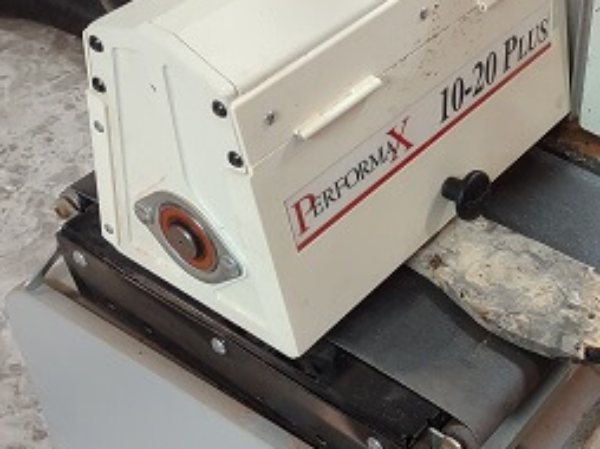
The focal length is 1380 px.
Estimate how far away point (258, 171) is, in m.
0.843
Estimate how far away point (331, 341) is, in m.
0.947
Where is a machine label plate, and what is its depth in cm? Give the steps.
Pixel: (414, 131)
Edges: (289, 228), (549, 22)
Apparent size = sqrt((549 - 289)^2 + (228 - 22)^2) = 332 px
Real size: about 22.7 cm
Depth = focal length * real size / apparent size = 1380 * 22.7 / 332 = 94.4 cm
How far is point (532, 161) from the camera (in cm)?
109.4
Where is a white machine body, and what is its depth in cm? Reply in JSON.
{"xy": [334, 86], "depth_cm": 87.3}
